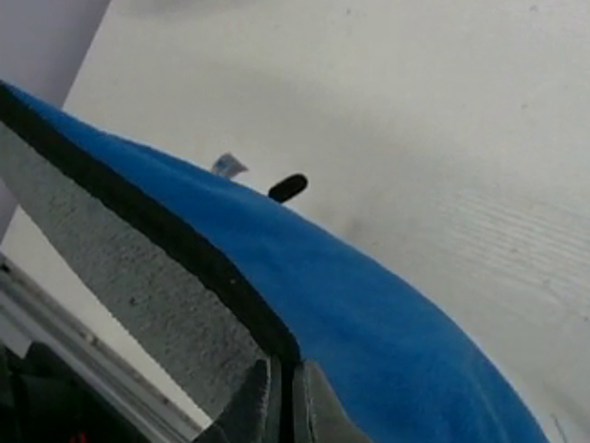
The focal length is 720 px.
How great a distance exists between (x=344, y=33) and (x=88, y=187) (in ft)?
1.39

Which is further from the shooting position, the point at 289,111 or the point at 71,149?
the point at 289,111

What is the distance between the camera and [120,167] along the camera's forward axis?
214 millimetres

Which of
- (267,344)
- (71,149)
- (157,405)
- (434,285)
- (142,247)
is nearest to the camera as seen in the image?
(267,344)

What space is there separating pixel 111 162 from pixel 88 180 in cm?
1.5

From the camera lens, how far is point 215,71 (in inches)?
26.55

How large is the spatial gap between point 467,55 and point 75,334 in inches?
17.42

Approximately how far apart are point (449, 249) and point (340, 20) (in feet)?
0.75

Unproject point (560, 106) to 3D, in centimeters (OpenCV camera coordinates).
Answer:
(16.5, -7.1, 45.1)

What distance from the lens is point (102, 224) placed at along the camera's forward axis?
0.20 m

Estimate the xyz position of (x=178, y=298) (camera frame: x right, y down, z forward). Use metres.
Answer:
(-0.029, 0.019, 0.177)

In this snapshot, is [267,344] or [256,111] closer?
[267,344]

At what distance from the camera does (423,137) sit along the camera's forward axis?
50.7 centimetres

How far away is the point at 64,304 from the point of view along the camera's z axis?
28.26 inches

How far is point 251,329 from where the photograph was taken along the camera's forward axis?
6.03 inches

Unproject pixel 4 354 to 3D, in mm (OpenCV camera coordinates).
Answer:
(-241, 110, 582)

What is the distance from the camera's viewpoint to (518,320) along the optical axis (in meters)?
0.42

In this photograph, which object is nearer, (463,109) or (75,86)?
(463,109)

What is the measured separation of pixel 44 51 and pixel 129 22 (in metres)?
0.12

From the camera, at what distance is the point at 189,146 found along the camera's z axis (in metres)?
0.67

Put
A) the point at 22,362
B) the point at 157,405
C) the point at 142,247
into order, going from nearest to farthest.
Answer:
the point at 142,247, the point at 157,405, the point at 22,362

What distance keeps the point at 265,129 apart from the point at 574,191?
269 mm

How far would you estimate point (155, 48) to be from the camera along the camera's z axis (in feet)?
2.45
